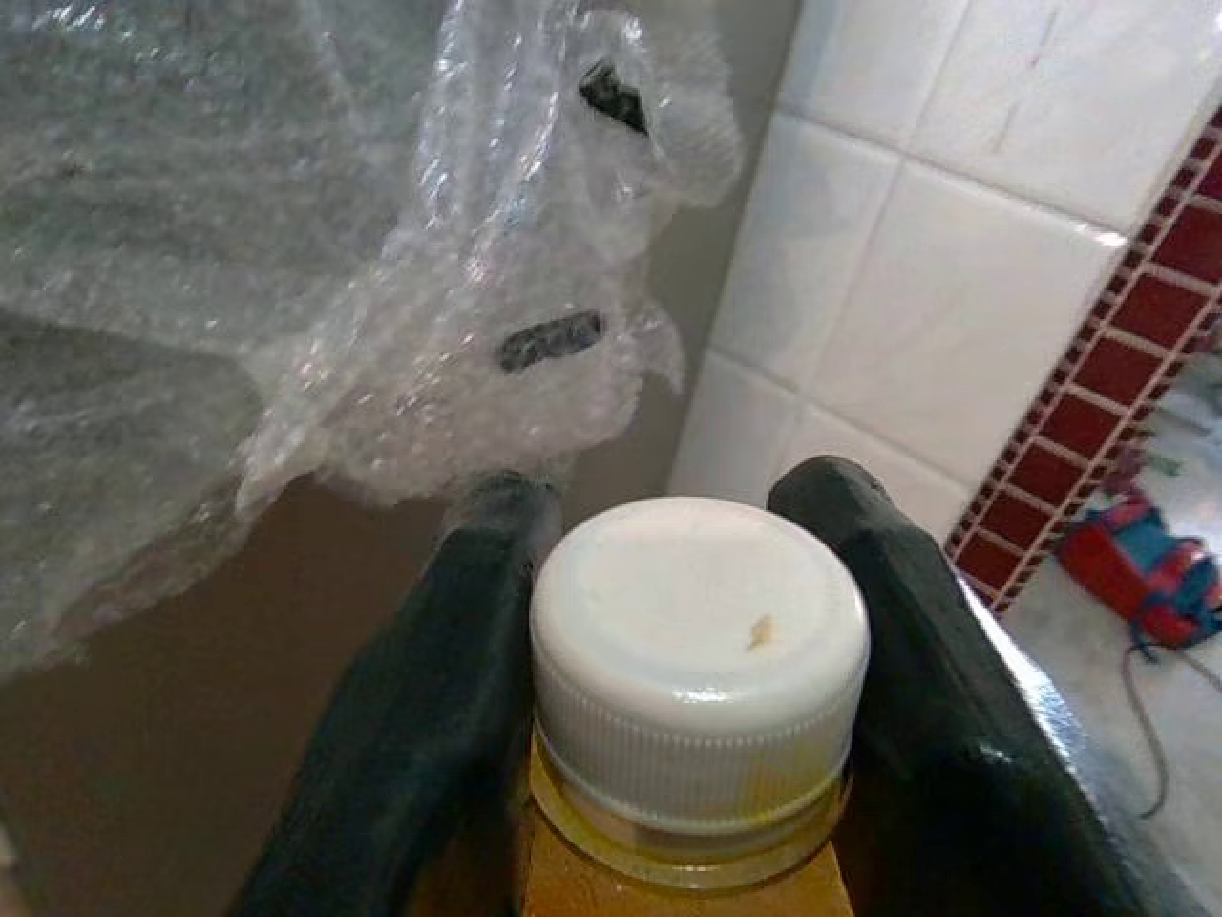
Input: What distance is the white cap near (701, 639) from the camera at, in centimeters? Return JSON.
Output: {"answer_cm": 6.1}
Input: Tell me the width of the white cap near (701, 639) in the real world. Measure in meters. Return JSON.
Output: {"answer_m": 0.026}
